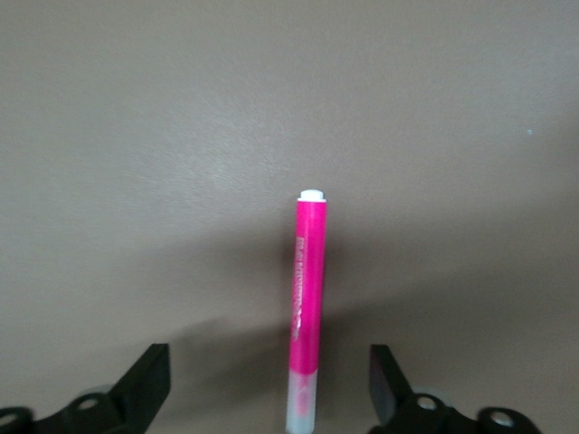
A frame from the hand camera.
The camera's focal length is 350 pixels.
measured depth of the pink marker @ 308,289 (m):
0.18
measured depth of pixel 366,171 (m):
0.19
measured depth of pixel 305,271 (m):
0.18
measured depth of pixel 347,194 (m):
0.19
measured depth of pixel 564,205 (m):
0.20
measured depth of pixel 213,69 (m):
0.18
